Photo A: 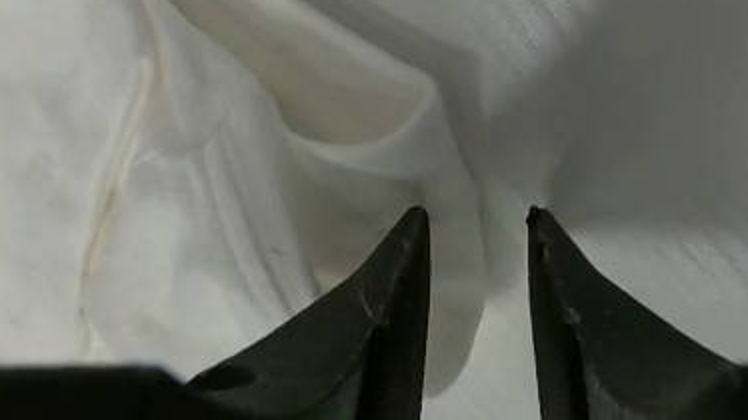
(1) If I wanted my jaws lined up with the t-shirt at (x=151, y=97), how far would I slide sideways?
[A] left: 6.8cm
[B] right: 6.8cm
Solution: A
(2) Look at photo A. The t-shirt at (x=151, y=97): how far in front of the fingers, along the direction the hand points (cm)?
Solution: 2.8cm
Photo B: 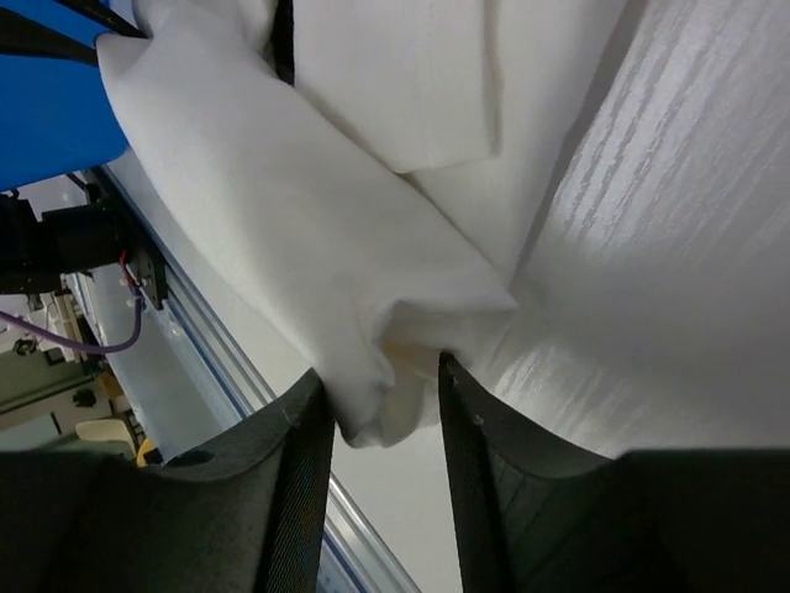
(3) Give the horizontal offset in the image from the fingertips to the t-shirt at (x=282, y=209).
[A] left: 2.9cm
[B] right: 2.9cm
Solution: A
